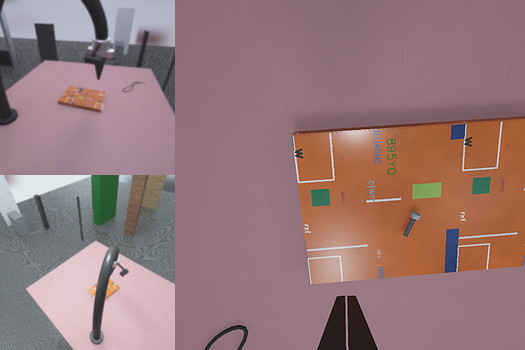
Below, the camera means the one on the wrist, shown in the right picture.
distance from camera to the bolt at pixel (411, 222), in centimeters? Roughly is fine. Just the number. 26
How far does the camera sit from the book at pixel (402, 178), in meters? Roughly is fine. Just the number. 0.25
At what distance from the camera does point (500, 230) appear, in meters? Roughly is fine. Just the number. 0.27
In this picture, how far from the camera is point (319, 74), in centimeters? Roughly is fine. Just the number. 24
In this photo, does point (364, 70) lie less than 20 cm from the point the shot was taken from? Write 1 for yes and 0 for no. 0
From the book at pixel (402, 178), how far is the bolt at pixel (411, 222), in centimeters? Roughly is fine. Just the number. 4
